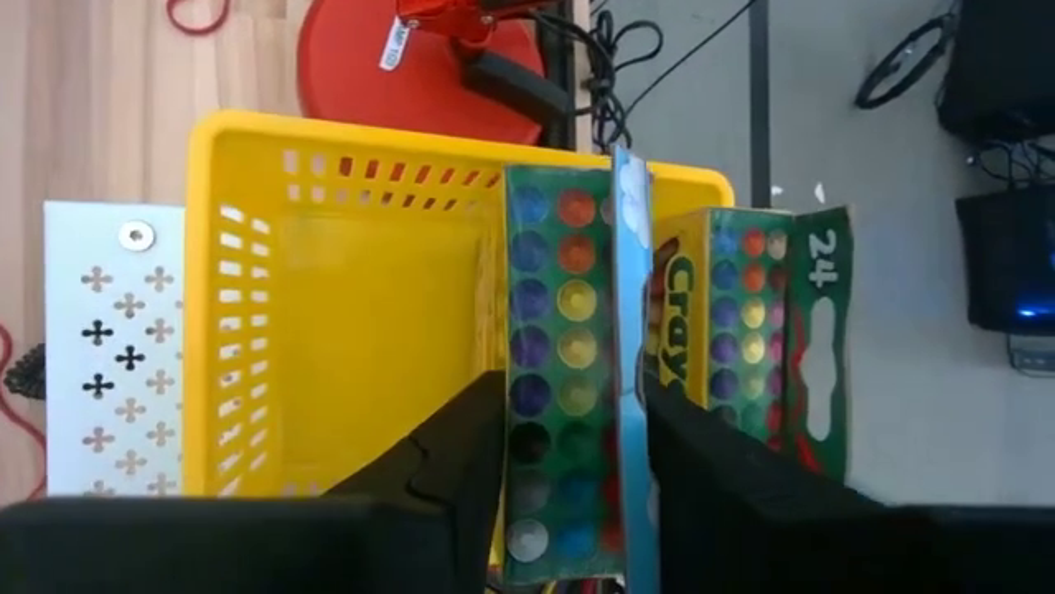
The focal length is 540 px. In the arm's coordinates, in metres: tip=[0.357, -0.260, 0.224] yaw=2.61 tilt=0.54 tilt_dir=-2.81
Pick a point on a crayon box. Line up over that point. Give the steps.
Crayon box: pixel (561, 297)
Going straight down, the gripper lands at: (575, 390)
Gap right in the image ≈ -0.011 m
Gap up in the image ≈ 0.018 m
Image right, in the arm's axes = (cos(yaw), sin(yaw)) = (cos(2.61), sin(2.61)) = (-0.862, 0.507)
Image up, in the arm's axes = (-sin(yaw), cos(yaw)) = (-0.507, -0.862)
Move = gap right * image right + gap up * image up = -0.011 * (-0.862, 0.507) + 0.018 * (-0.507, -0.862) = (0.000, -0.021) m
Goal = tip + move = (0.357, -0.260) + (0.000, -0.021) = (0.357, -0.281) m
Distance to move = sqrt(0.000^2 + (-0.021)^2) = 0.021 m
Already lined up (within 0.02 m)? 0.021 >= 0.02, so no
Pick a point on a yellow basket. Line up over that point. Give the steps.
Yellow basket: pixel (332, 332)
Going straight down, the gripper lands at: (575, 390)
Gap right in the image ≈ -0.045 m
Gap up in the image ≈ 0.011 m
Image right, in the arm's axes = (cos(yaw), sin(yaw)) = (cos(2.61), sin(2.61)) = (-0.862, 0.507)
Image up, in the arm's axes = (-sin(yaw), cos(yaw)) = (-0.507, -0.862)
Move = gap right * image right + gap up * image up = -0.045 * (-0.862, 0.507) + 0.011 * (-0.507, -0.862) = (0.033, -0.032) m
Goal = tip + move = (0.357, -0.260) + (0.033, -0.032) = (0.390, -0.292) m
Distance to move = sqrt(0.033^2 + (-0.032)^2) = 0.046 m
Already lined up (within 0.02 m)? 0.046 >= 0.02, so no
